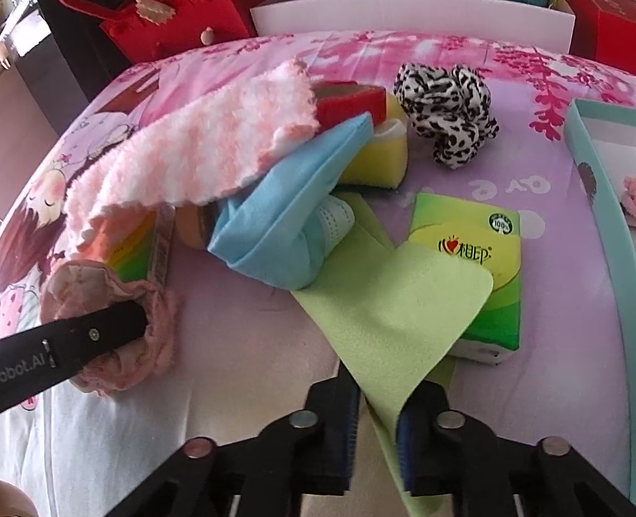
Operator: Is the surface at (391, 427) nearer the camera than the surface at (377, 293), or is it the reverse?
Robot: The surface at (391, 427).
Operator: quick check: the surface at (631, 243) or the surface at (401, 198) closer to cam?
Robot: The surface at (631, 243).
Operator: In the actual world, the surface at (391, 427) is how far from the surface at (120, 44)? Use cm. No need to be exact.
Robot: ~69 cm.
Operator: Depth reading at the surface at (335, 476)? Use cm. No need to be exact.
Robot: ~6 cm.
